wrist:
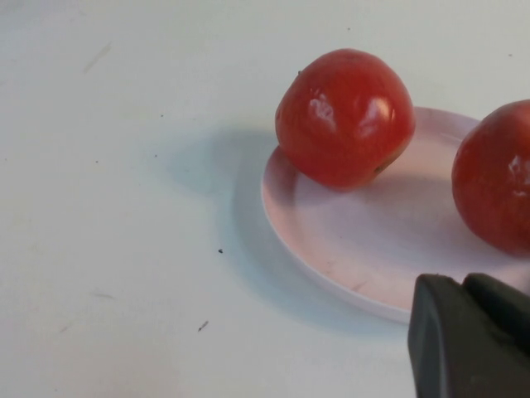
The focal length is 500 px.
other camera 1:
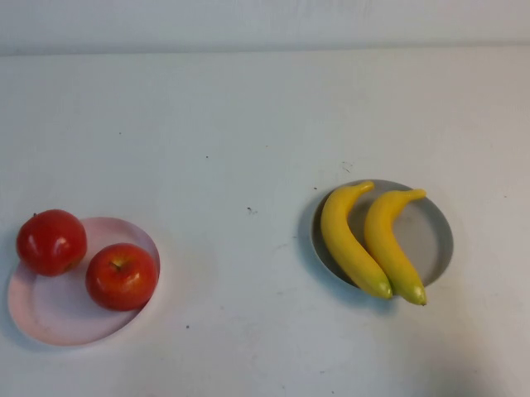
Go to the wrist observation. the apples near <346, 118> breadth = 7.7cm
